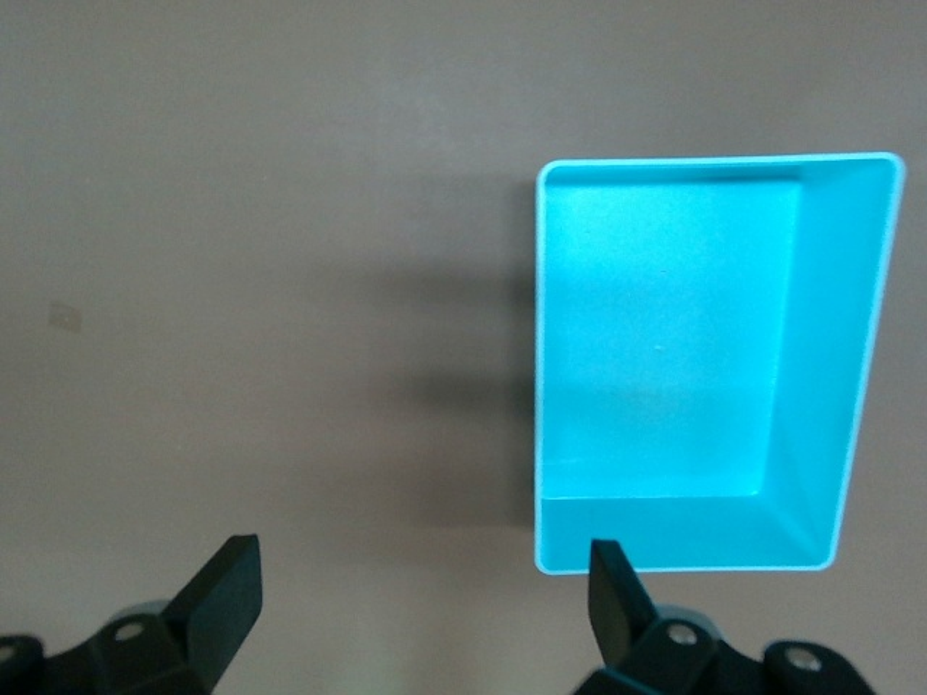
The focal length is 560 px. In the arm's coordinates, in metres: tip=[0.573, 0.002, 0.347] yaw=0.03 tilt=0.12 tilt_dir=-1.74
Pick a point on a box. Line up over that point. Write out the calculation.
Box: at (817, 362)
Where the gripper would land: (460, 324)
Gap right in the image ≈ 0.297 m
Gap up in the image ≈ -0.025 m
Image right, in the arm's axes = (cos(yaw), sin(yaw)) = (cos(0.03), sin(0.03)) = (1.000, 0.030)
Image up, in the arm's axes = (-sin(yaw), cos(yaw)) = (-0.030, 1.000)
Move = gap right · image right + gap up · image up = 0.297 · (1.000, 0.030) + (-0.025) · (-0.030, 1.000) = (0.298, -0.016) m
New position = tip + move = (0.573, 0.002) + (0.298, -0.016) = (0.871, -0.014) m
Length of the move = √(0.298² + (-0.016)²) = 0.298 m
Already lined up (within 0.02 m)? 0.298 ≥ 0.02, so no
